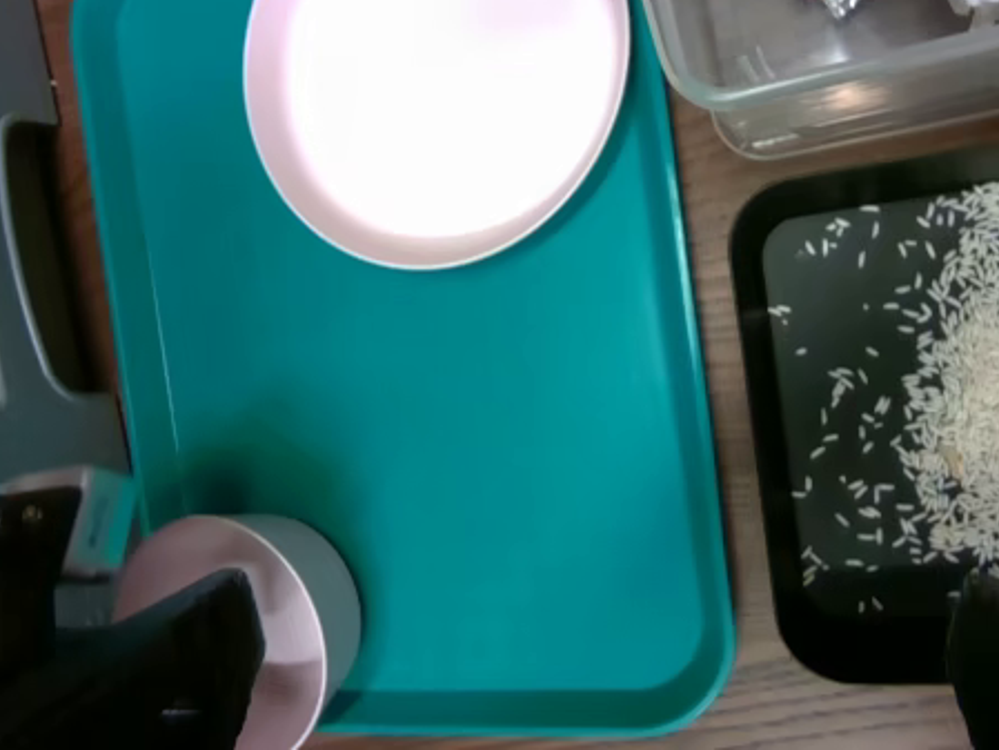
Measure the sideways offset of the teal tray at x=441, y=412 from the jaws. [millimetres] left: 77mm
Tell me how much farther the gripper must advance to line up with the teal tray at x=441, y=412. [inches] about 9.0in
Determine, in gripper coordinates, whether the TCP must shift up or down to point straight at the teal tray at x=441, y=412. down
